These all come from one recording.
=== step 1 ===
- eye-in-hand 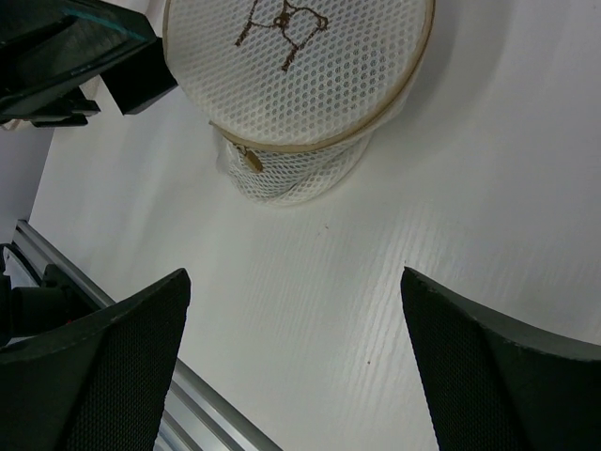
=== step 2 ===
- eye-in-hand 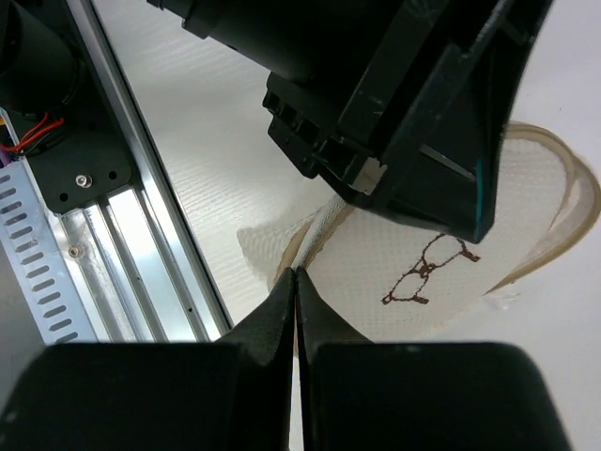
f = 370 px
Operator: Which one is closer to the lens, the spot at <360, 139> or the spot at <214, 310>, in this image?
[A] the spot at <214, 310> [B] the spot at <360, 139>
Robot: B
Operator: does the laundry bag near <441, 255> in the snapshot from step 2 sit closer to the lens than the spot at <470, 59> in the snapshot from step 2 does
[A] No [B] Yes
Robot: A
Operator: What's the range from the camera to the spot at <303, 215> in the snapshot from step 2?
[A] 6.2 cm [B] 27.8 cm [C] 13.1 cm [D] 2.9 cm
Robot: B
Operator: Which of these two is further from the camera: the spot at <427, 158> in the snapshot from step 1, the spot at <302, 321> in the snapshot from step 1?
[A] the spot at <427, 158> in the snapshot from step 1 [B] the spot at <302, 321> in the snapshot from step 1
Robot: B
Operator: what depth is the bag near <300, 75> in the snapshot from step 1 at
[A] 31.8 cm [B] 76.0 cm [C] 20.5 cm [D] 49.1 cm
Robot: C
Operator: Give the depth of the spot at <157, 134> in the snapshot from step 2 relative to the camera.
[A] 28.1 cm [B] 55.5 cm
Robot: A
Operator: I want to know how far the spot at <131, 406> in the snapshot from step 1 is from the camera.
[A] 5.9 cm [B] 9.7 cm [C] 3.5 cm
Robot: B
